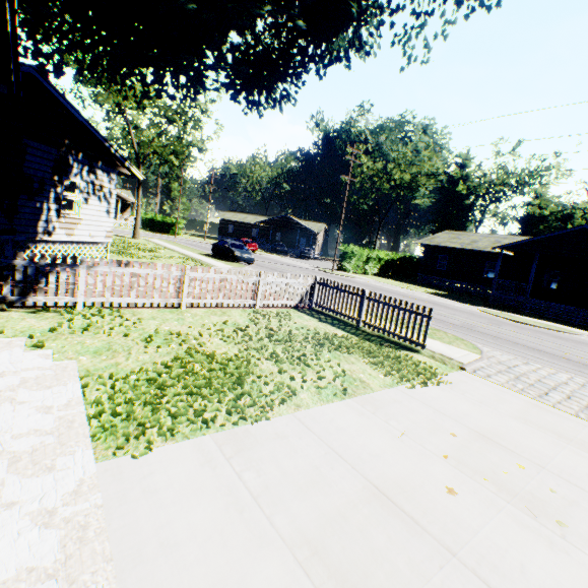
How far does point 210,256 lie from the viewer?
88.6ft

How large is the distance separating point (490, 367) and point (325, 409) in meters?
5.81

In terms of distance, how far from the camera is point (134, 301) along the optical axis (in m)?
8.92

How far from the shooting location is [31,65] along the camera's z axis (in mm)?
10609

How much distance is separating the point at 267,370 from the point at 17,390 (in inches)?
146

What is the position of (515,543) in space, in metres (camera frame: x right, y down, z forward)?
(2.13, 2.39, 3.13)

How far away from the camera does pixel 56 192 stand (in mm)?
13100

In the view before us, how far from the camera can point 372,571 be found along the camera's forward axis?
2681 millimetres

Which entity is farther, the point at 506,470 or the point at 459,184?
the point at 459,184

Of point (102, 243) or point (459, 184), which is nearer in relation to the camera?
point (102, 243)

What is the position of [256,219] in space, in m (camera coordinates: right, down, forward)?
(-7.39, -14.89, 64.82)

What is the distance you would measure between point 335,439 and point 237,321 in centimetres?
551

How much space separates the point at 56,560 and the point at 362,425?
370cm

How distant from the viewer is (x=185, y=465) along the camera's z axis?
3.54 m

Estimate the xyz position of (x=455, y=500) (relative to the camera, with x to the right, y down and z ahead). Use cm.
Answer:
(178, 226, 359)

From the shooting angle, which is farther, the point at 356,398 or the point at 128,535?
the point at 356,398

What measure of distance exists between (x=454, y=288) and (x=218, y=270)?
110ft

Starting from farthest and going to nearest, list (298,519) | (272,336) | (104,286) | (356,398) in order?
(104,286), (272,336), (356,398), (298,519)

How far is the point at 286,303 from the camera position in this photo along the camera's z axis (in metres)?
11.9

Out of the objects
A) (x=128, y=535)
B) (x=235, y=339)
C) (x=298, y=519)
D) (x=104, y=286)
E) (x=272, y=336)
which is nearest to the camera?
(x=128, y=535)

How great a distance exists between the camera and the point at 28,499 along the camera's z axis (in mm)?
2476

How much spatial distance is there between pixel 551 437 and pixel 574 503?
5.89 ft

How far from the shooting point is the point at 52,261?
7.73 meters
